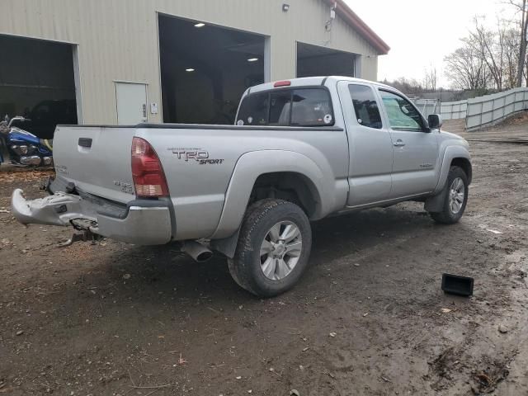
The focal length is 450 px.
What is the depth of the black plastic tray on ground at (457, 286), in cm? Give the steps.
Opposite edges: (441, 282), (473, 288)
Actual size ≈ 29.3 cm
Size in pixels = √((473 - 441)² + (288 - 282)²) = 33 px
Depth = focal length × actual size / size in pixels = 450 × 29.3 / 33 = 399.5 cm
